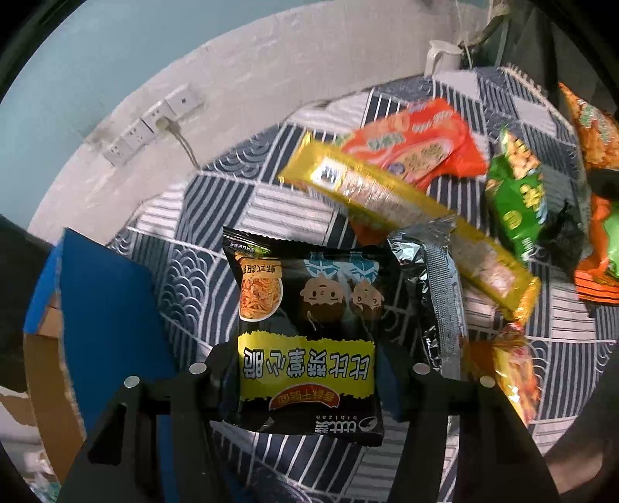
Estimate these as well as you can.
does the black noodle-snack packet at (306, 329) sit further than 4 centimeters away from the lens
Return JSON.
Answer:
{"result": true}
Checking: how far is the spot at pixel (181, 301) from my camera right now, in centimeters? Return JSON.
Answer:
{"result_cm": 18.6}
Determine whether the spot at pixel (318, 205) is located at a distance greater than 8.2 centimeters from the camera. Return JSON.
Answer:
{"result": true}
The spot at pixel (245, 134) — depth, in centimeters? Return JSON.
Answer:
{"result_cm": 69.0}
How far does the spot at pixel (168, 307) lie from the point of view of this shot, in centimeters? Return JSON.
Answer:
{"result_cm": 19.3}
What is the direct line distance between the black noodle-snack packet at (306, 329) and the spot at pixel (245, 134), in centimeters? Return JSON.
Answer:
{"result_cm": 77.3}
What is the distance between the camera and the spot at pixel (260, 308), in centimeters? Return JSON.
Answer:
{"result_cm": 9.6}
